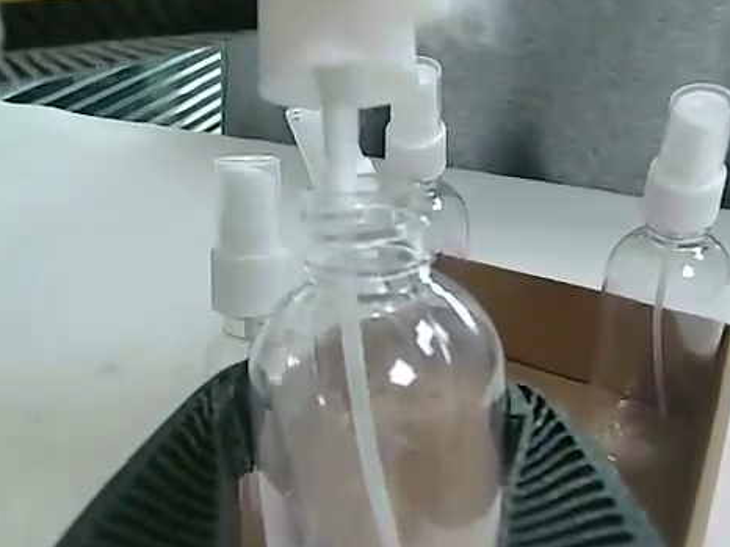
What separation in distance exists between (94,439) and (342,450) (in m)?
0.226

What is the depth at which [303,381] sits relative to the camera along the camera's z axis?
11.3 centimetres

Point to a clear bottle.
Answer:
(378, 409)

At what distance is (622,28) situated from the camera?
1.351 feet

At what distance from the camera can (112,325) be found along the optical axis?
371mm

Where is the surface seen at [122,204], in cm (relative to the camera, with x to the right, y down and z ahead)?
(-16.1, -4.6, 47.7)

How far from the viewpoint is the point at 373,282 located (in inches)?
4.15

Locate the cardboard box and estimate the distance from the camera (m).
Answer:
(707, 365), 0.261 m

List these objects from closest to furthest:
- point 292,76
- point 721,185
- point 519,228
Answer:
point 292,76
point 721,185
point 519,228

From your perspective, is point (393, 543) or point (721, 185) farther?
point (721, 185)

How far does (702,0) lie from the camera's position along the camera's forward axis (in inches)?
15.49

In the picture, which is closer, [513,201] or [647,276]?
[647,276]

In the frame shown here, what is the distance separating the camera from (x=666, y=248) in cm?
23.8

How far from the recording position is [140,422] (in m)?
0.314

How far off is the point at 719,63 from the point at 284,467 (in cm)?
39.6

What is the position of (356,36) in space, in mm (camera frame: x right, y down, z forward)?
(-1, -32, 96)

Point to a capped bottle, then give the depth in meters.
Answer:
(674,262), 0.239 meters

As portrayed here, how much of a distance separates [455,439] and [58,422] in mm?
254

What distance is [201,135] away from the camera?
1.874ft
